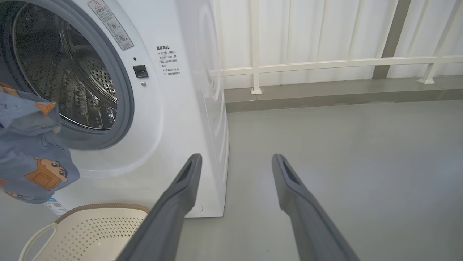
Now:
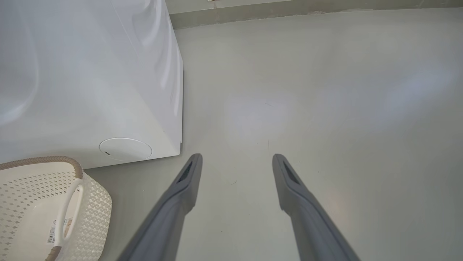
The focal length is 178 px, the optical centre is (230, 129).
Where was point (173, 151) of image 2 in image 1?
[218, 212]
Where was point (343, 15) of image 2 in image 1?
[366, 107]
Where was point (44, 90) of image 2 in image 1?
[154, 157]
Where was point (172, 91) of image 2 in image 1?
[223, 163]
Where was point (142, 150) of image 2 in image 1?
[195, 208]
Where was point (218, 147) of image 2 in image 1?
[255, 215]
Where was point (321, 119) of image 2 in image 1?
[351, 200]
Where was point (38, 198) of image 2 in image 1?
[102, 237]
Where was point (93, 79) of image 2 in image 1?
[187, 154]
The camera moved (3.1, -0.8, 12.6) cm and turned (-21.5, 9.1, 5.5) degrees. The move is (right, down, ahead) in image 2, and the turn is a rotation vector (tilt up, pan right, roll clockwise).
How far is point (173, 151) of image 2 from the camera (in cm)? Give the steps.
Same point in image 1: (218, 212)
Lens distortion: small
With the camera's turn undone = (218, 212) rotated by (21.5, -9.1, -5.5) degrees = (196, 143)
Parallax in x = 196 - 173 = 23 px
Pixels from centre = 196 - 230 = -34 px
Depth = (focal length * move right - pixels from centre * move ahead) / parallax = (178 * 3.1 - (-34) * 12.6) / 23 = (551.8 - (-428.4)) / 23 = 980.2 / 23 = 42.6 cm
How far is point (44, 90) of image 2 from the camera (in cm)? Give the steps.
Same point in image 1: (154, 157)
Lens distortion: too large to triangulate
Depth ≈ 23.8 cm
